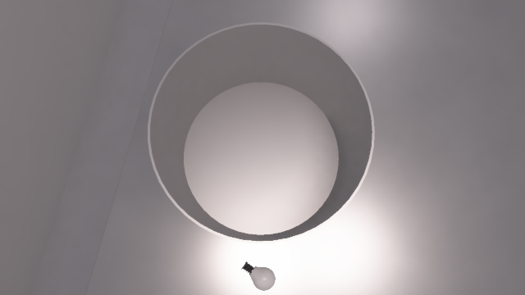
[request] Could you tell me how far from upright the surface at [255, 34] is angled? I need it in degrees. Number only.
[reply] 1
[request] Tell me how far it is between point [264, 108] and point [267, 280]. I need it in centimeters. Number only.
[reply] 20.2
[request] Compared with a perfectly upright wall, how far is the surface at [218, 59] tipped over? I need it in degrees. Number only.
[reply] 3
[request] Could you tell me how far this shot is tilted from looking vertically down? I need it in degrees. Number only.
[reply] 11
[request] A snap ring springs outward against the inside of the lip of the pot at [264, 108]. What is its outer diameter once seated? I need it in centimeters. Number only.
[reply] 20.2
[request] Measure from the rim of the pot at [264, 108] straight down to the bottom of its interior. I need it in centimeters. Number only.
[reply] 14.8
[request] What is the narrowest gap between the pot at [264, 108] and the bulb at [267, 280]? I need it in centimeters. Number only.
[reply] 2.6
